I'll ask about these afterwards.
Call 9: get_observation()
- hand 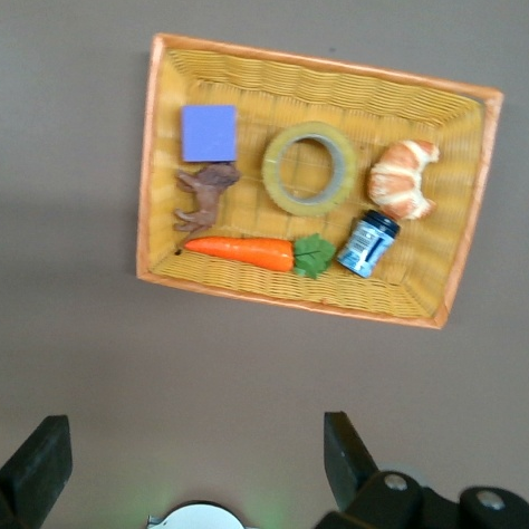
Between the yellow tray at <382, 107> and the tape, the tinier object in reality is the tape.
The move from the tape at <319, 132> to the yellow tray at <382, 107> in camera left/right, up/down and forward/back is 0.08 metres to the right, 0.04 metres up and 0.02 metres forward.
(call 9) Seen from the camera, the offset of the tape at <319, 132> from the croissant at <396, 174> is 0.09 metres to the left, 0.05 metres up and 0.01 metres back.
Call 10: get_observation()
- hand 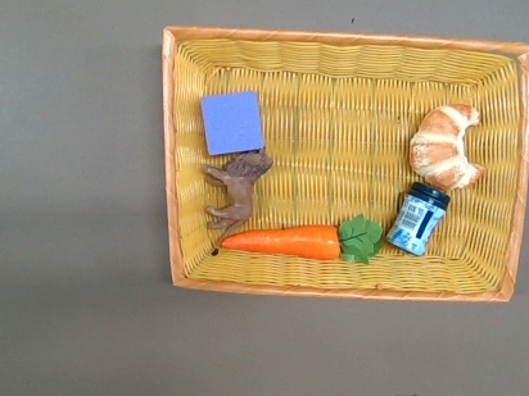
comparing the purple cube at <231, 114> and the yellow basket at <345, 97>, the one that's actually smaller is the purple cube.
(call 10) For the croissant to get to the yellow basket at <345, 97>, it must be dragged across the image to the left.
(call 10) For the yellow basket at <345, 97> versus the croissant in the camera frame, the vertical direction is up.
